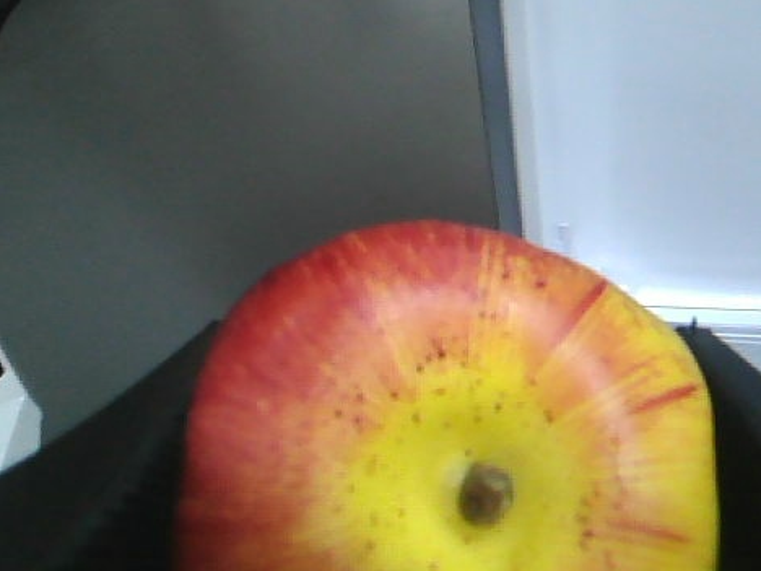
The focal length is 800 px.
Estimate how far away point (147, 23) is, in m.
2.590
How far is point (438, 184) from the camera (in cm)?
175.6
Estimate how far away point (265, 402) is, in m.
0.084
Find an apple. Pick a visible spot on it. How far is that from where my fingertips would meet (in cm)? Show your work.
Where the fingertips would meet: pixel (463, 383), depth ≈ 12.0 cm
Apple: pixel (438, 410), depth ≈ 8.5 cm
Forward = object depth − fingertip depth = 8.5 − 12.0 = -3.5 cm
Right of the fingertips ≈ -0.3 cm
Down from the fingertips ≈ -0.6 cm
Total distance = √(forward² + right² + down²) = √((-3.5)² + (-0.3)² + (-0.6)²) = 3.6 cm
